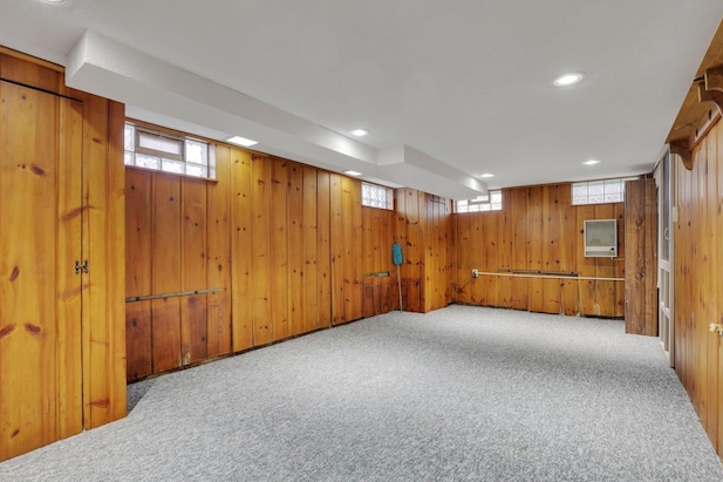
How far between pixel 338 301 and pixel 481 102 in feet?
12.6

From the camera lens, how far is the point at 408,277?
23.5 feet

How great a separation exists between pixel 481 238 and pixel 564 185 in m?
1.84

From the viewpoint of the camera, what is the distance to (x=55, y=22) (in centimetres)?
193

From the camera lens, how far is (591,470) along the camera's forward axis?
203cm

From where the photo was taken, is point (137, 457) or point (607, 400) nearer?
point (137, 457)

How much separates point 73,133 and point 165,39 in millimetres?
1017

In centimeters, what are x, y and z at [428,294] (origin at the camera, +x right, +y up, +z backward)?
(131, -106, -697)

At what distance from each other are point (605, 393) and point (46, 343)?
14.1ft

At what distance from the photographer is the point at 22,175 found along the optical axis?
2215 millimetres

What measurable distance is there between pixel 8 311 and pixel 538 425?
357 cm

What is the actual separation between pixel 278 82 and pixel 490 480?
288 cm

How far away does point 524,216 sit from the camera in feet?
23.5

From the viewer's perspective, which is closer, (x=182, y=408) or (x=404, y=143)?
(x=182, y=408)

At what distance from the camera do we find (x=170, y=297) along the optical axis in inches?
144

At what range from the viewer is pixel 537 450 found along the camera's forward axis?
223 cm

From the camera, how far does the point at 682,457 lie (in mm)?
2171

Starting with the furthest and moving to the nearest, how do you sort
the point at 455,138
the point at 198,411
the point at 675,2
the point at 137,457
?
the point at 455,138 → the point at 198,411 → the point at 137,457 → the point at 675,2

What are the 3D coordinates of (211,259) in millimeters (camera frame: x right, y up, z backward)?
(-1719, -216, -4041)

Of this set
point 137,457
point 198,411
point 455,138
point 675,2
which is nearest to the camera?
point 675,2

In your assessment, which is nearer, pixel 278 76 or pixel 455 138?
pixel 278 76

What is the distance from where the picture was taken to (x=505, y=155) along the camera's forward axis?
186 inches

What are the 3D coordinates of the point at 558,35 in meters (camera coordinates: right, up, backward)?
(1.11, 1.16, -2.02)
